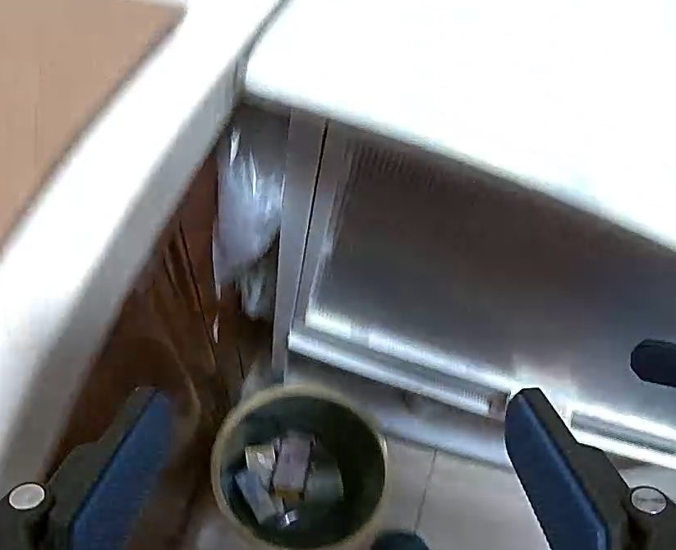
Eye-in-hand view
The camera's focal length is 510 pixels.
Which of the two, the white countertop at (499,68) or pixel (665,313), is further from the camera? I think pixel (665,313).
